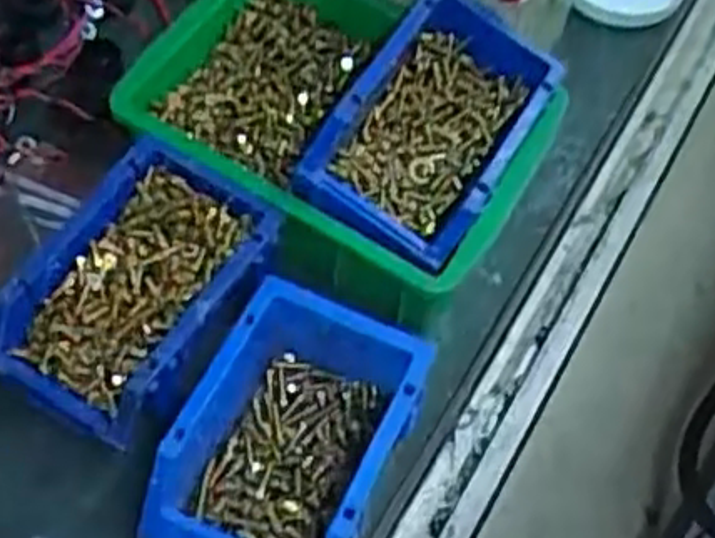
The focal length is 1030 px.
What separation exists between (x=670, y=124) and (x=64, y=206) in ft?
1.531

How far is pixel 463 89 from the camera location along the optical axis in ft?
2.288

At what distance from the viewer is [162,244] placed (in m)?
0.637

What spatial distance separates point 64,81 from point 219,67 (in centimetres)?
10.6

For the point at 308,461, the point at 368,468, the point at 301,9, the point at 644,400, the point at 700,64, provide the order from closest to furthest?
the point at 368,468 → the point at 308,461 → the point at 644,400 → the point at 301,9 → the point at 700,64

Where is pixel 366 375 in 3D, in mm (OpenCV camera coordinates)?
(6, 65, 629)

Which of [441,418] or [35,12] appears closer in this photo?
[441,418]

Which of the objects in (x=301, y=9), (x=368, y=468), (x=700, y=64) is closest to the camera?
(x=368, y=468)

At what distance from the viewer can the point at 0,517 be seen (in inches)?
23.38

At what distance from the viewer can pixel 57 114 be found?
0.708 meters

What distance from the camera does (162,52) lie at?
725mm

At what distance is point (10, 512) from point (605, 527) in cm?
35.1

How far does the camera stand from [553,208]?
0.737m

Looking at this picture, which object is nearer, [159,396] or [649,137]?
[159,396]

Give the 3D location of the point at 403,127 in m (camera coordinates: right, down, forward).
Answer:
(0.030, -0.093, 0.679)

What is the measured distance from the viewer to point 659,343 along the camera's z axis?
27.74 inches

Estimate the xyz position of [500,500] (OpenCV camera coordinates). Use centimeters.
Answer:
(8.8, 14.2, 63.2)

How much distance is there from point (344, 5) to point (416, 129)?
12.8 cm

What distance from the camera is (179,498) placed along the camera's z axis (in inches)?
22.48

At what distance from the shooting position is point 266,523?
1.897 feet

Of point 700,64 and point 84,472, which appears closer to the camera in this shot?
point 84,472

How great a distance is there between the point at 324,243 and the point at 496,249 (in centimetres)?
13.7

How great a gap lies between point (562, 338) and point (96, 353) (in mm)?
307
